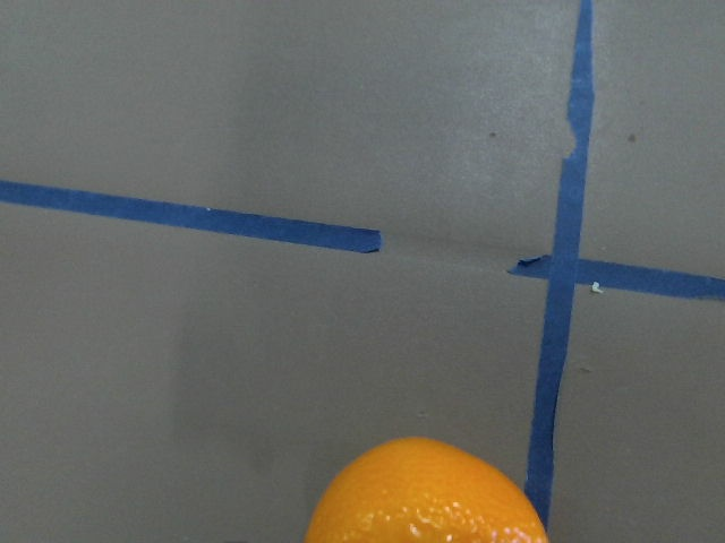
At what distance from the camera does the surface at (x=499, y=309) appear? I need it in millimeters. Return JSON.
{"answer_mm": 204}

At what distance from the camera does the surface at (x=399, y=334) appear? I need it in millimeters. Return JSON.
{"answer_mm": 206}

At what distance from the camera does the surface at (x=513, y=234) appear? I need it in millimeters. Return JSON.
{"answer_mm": 208}

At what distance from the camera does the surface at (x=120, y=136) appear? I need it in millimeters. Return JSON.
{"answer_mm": 232}

